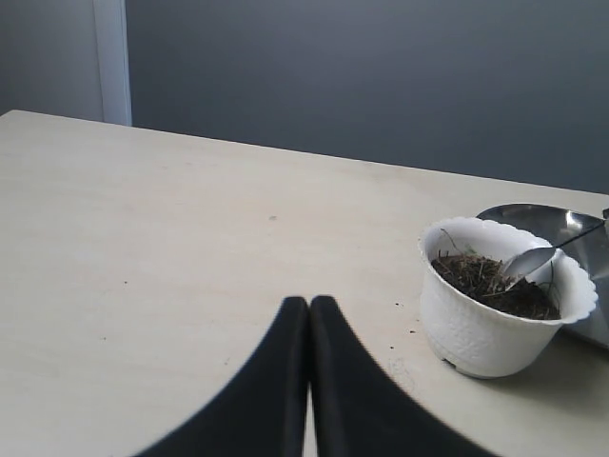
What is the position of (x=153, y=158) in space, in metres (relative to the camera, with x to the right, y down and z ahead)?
(-0.203, -0.067, 0.641)

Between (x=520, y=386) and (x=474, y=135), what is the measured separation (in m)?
0.718

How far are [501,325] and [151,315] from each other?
0.886ft

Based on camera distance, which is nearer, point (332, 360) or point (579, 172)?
point (332, 360)

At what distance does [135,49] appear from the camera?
0.943m

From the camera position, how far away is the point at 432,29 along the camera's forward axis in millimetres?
899

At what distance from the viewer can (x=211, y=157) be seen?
2.187ft

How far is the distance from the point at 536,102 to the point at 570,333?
695 millimetres

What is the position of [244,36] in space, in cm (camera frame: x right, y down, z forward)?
(-11.5, -33.6, 92.6)

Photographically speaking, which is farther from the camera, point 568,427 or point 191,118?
point 191,118

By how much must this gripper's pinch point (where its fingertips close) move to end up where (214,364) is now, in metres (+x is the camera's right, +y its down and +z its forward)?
(-0.068, 0.086, 0.234)

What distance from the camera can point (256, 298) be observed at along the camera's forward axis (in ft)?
1.385

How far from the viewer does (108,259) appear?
44.4 centimetres

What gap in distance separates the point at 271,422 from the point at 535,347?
13.42 inches

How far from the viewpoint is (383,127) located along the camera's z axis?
100.1cm

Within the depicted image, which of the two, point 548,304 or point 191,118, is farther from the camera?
point 191,118

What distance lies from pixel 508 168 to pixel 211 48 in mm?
678

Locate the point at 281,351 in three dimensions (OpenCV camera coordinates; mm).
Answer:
(-4, 27, 88)

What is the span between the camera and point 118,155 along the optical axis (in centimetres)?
63.3

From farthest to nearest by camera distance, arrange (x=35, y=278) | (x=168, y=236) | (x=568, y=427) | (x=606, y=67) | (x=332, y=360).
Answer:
(x=606, y=67) → (x=168, y=236) → (x=35, y=278) → (x=568, y=427) → (x=332, y=360)

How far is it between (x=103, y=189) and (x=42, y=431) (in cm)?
31.4

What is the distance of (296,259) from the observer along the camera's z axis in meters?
0.483

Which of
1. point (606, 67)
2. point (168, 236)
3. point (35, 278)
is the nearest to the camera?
point (35, 278)

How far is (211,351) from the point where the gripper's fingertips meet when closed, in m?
0.266

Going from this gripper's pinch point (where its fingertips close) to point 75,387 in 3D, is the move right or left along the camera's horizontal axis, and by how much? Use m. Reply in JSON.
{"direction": "left", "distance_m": 0.155}

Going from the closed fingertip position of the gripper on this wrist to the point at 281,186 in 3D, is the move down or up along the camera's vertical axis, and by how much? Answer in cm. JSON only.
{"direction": "up", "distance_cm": 6.0}

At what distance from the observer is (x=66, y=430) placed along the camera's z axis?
0.964 ft
